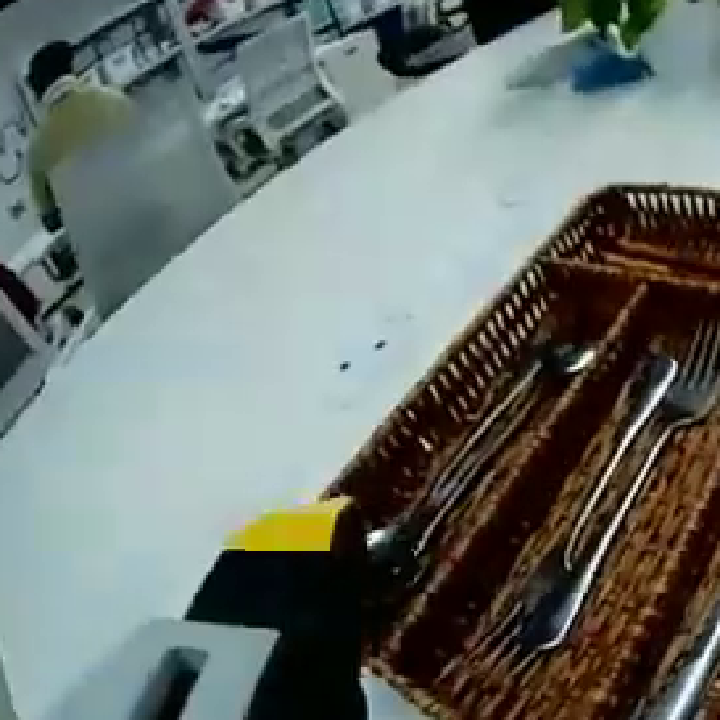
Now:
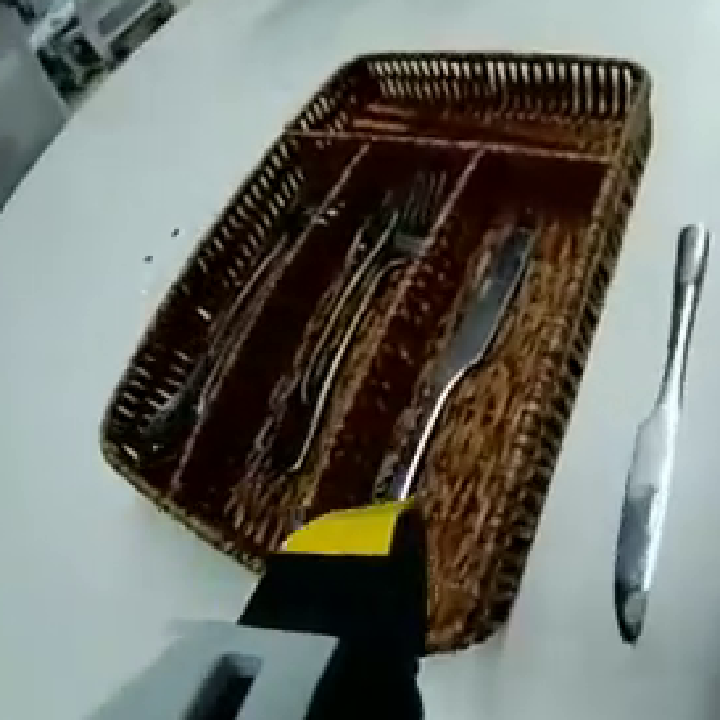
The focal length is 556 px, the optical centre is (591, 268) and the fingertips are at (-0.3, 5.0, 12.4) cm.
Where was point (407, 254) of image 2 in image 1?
[690, 412]
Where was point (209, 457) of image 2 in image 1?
[438, 618]
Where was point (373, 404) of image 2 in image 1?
[676, 586]
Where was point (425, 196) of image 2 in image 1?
[712, 348]
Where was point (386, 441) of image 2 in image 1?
[675, 626]
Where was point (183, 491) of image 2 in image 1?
[402, 655]
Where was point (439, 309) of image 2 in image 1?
out of view
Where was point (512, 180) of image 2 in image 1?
out of view
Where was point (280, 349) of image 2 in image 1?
[535, 504]
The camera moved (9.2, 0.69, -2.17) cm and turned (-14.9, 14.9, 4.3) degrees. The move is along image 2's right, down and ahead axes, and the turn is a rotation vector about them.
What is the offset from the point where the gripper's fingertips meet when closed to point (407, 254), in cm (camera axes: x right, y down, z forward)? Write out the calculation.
Same point in image 1: (690, 412)
Lens distortion: too large to triangulate
Depth ≈ 32.7 cm
Right of the camera ≈ -11.3 cm
Down from the camera ≈ -0.9 cm
From the fingertips = (right, down, depth) - fingertips = (-11.3, -0.9, 32.7) - (-0.3, 5.0, 12.4) = (-11.0, -5.9, 20.3) cm
Between the fingers? no
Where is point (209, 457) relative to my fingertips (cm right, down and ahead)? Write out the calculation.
Same point in image 1: (438, 618)
Lens distortion: too large to triangulate
Depth ≈ 23.3 cm
Right of the camera ≈ -20.5 cm
Down from the camera ≈ 10.1 cm
From the fingertips = (right, down, depth) - fingertips = (-20.5, 10.1, 23.3) - (-0.3, 5.0, 12.4) = (-20.2, 5.1, 10.9) cm
Between the fingers? no
